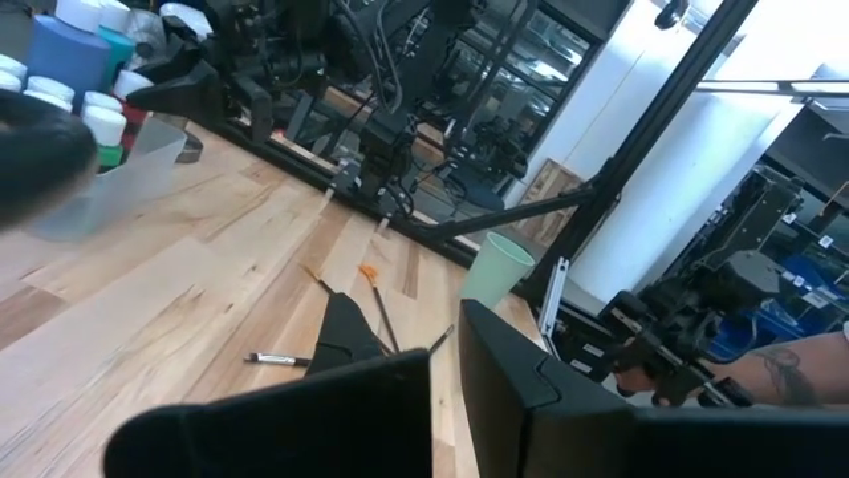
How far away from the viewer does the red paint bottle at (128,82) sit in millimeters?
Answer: 387 mm
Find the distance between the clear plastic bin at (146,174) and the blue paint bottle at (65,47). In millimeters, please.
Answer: 117 mm
